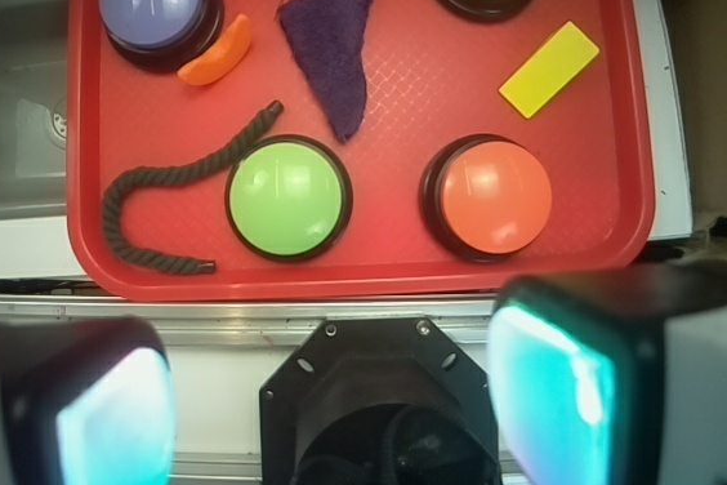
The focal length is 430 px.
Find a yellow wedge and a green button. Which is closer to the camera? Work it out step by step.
Yellow wedge: pixel (548, 70), depth ~ 29.8 cm
Green button: pixel (288, 195), depth ~ 25.7 cm
Compare the depths: 25.7 < 29.8
Closer to the camera: green button
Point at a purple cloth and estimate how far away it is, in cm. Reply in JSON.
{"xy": [334, 43], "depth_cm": 29.9}
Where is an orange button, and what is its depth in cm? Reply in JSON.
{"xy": [496, 197], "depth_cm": 26.4}
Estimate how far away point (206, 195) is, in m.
0.29
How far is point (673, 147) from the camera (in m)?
0.31
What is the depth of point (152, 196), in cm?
29.2
